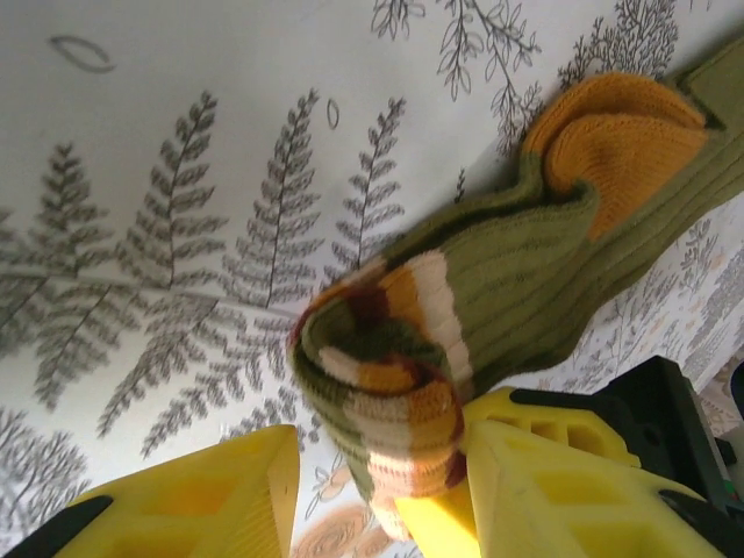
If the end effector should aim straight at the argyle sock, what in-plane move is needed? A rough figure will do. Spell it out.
Twenty-nine millimetres to the right / twelve millimetres up.
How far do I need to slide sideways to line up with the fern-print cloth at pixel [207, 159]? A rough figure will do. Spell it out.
Thirty millimetres to the left.
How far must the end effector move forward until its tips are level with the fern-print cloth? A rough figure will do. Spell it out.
Six millimetres.
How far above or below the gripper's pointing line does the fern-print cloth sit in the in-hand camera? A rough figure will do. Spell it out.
Fifty-seven millimetres up.
